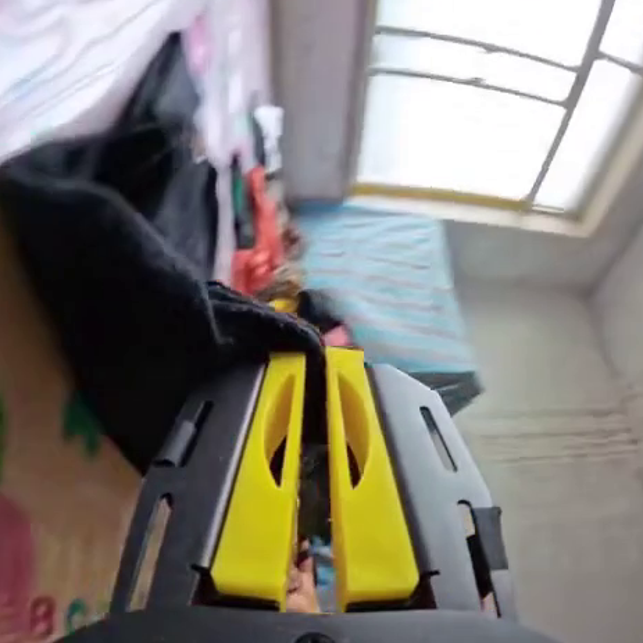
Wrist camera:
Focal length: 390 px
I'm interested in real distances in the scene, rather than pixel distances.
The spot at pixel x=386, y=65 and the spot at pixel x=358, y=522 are 2.201 meters apart.
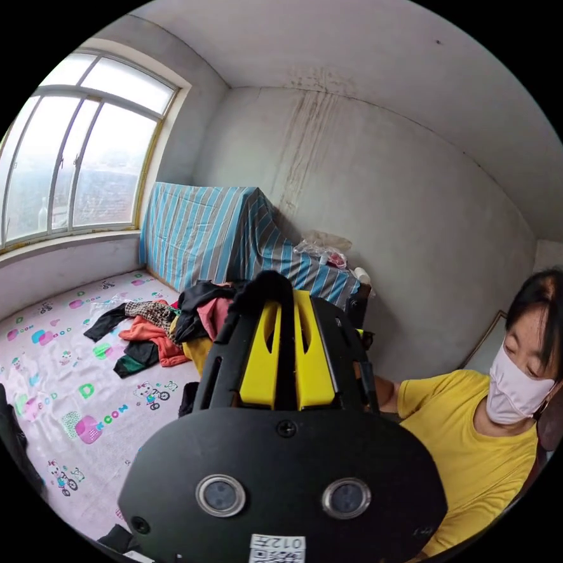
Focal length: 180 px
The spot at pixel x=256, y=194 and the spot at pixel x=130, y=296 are 1.281 meters apart.
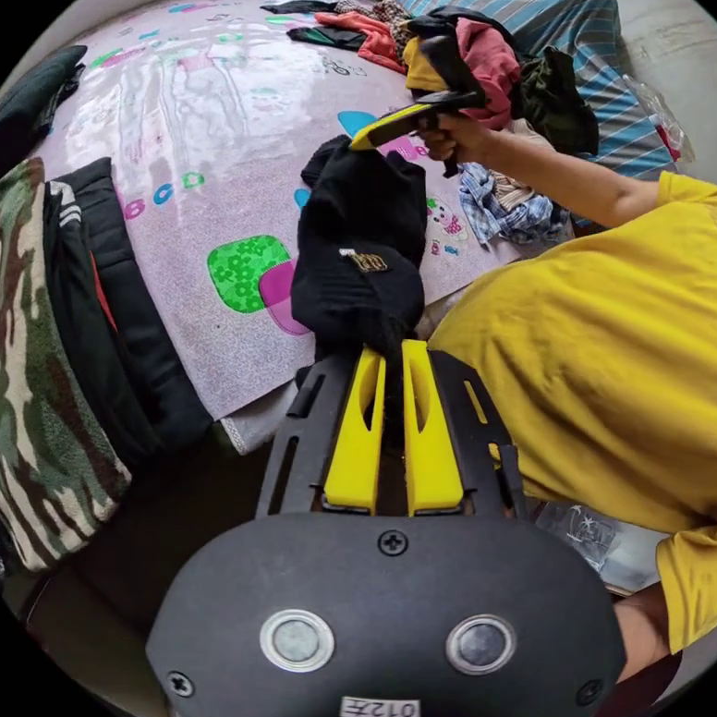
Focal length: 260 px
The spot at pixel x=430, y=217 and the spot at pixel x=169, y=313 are 0.544 meters apart.
